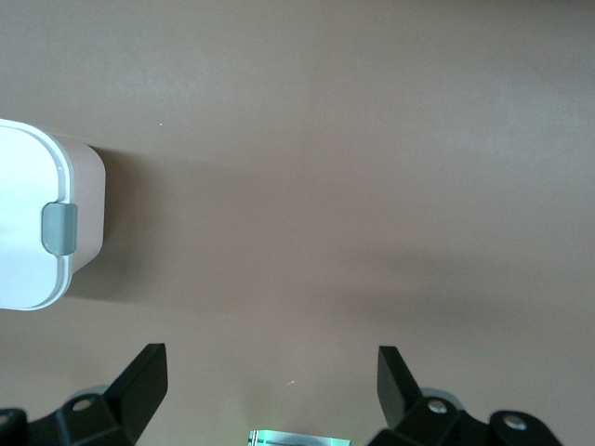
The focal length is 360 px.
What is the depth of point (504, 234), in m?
0.602
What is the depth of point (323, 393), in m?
0.660
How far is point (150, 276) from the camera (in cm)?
61.2
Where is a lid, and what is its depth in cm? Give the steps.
Pixel: (38, 213)
Endpoints: (38, 129), (38, 308)
Span in pixels = 308 - 129 = 179 px
True span ≈ 22.4 cm
Depth = focal length × true span / span in pixels = 360 × 22.4 / 179 = 45.1 cm
